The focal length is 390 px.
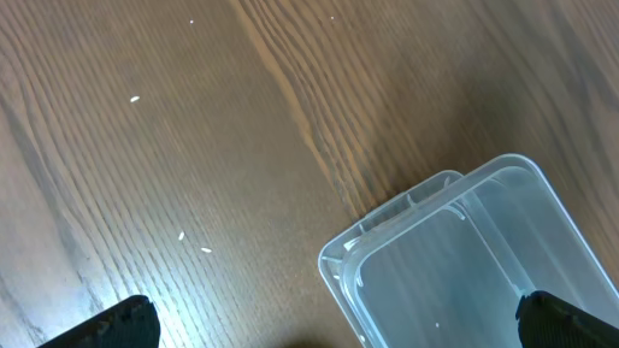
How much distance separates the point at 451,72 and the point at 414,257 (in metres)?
0.165

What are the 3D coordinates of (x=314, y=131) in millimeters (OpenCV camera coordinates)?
(5, -34, 321)

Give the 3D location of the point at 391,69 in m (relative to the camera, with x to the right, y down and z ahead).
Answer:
(0.072, -0.091, 0.335)

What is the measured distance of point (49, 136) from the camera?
30.6 centimetres

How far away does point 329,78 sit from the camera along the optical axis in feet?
1.081

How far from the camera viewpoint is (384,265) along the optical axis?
1.001 feet

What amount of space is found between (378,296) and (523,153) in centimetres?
18.0

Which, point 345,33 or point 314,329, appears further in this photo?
point 345,33

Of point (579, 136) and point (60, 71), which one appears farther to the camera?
point (579, 136)

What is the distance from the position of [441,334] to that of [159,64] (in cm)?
31.0

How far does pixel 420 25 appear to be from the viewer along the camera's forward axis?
344 mm

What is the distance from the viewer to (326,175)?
1.039 feet

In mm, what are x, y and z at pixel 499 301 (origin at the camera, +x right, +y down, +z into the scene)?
(155, 104, 308)

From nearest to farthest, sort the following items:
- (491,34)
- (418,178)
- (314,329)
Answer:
1. (314,329)
2. (418,178)
3. (491,34)

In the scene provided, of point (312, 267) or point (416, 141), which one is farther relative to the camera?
point (416, 141)

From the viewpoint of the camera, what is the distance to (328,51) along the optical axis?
33.3 centimetres

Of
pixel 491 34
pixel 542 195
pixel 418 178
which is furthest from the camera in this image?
pixel 491 34

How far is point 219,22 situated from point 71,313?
0.249m

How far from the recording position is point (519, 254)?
0.311 metres

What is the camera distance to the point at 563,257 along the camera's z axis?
0.316 meters

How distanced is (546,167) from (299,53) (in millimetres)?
239

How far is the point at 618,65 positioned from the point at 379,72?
23.8cm

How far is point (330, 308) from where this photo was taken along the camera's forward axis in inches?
11.82
